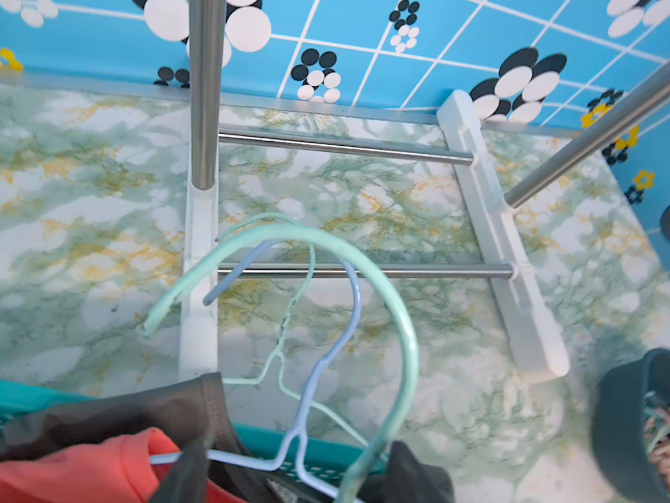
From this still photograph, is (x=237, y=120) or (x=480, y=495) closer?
(x=480, y=495)

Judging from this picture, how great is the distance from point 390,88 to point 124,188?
41.1 centimetres

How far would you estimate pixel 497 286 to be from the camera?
1.694 feet

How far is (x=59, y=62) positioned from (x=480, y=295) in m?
0.591

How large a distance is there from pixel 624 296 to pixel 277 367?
522 mm

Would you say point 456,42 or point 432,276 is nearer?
point 432,276

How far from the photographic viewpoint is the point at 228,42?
0.466 metres

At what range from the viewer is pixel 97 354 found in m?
0.320

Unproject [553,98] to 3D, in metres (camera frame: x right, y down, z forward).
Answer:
(0.368, -0.247, 0.707)

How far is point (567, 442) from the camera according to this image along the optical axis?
46.9 centimetres

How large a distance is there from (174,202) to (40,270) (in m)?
0.143

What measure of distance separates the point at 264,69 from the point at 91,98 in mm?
223

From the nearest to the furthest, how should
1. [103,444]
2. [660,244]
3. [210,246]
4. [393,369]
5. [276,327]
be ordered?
[103,444], [210,246], [276,327], [393,369], [660,244]

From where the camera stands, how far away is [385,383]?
415 millimetres

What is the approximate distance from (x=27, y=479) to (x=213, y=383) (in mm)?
107

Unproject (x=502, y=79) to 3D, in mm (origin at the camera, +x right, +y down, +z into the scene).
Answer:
(261, -255, 642)

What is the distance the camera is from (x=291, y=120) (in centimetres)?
52.1

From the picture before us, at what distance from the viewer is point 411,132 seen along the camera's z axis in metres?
0.604

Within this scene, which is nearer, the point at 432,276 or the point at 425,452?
the point at 425,452

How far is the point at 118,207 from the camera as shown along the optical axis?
38.1cm

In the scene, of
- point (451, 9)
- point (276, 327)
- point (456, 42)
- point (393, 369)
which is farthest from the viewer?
point (456, 42)

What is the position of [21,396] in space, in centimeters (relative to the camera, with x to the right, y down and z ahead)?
(-18.8, 8.1, 20.8)

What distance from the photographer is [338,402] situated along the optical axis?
15.29 inches
